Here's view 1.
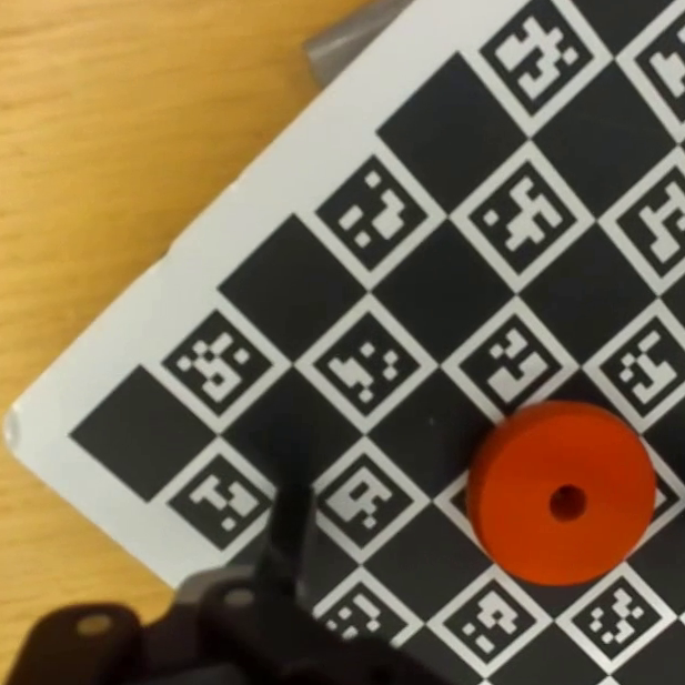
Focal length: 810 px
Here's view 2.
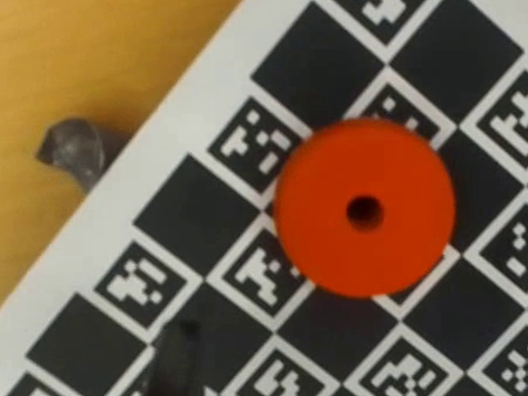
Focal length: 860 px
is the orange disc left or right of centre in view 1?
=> Right.
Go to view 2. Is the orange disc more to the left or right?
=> Right.
